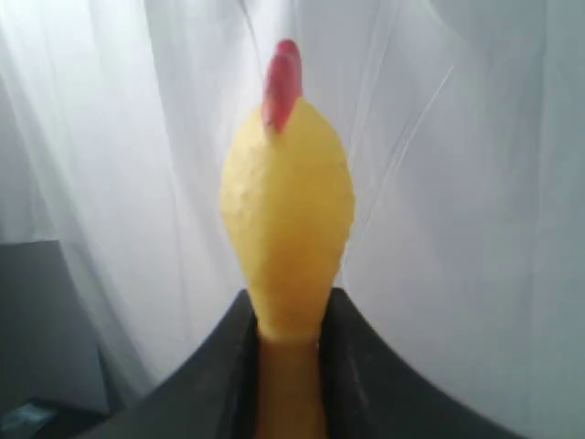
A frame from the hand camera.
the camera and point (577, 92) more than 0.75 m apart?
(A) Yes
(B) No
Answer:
B
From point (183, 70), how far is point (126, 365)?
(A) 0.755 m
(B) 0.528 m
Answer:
A
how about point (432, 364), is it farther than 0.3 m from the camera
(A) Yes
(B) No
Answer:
A
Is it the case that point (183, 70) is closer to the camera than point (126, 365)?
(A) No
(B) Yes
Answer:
B
